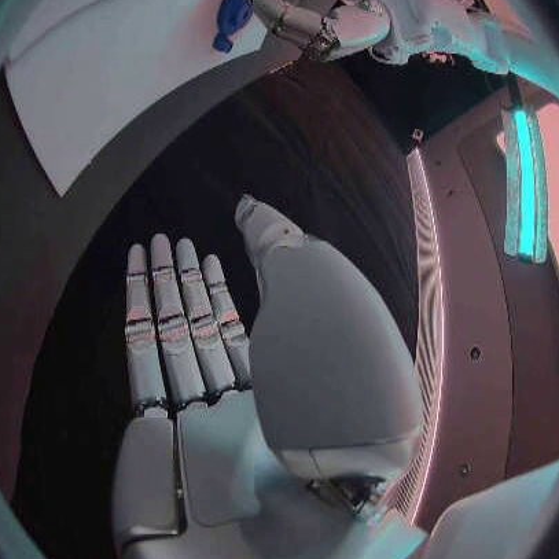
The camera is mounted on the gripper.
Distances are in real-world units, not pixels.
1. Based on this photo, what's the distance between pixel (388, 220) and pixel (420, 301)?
2.6 feet
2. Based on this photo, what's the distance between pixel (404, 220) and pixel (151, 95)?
6.8 feet
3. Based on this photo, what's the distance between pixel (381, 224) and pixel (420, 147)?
6.2 feet
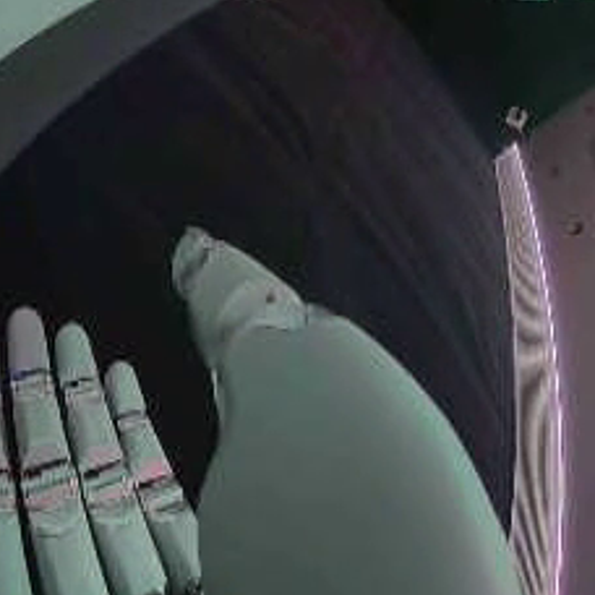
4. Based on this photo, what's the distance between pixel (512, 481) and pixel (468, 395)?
1.9 feet
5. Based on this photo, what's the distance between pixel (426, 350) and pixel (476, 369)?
1.4 feet
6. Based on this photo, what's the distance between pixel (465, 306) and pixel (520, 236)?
3.8 feet
